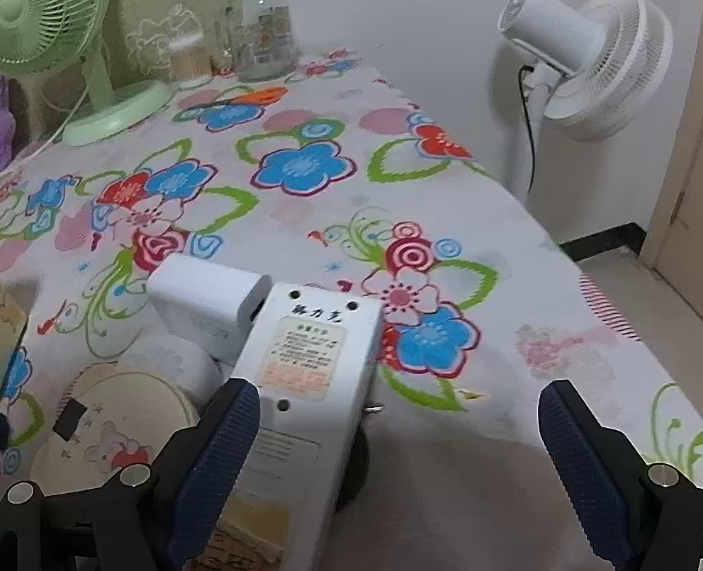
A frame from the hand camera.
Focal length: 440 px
[request] If I'm looking through this camera, how far away is pixel <271, 246>? In centimeters, please.
[reply] Depth: 26.2 centimeters.
[request] How far back from the lens is pixel <31, 295>? In centimeters, please.
[reply] The camera is 26.2 centimeters from pixel <31, 295>.
[request] Which would the camera see as farther away: pixel <53, 421> or pixel <315, 547>?
[reply] It's pixel <53, 421>.
[request] What distance separates pixel <53, 421> from pixel <275, 381>? In centimeters, please.
[reply] It comes to 14.8 centimeters.
[request] Is pixel <275, 381> less than 18 centimeters away from where the picture was taken?
[reply] Yep.
[request] Distance of pixel <255, 195> from the lens? In centimeters, please.
[reply] 30.6 centimeters.
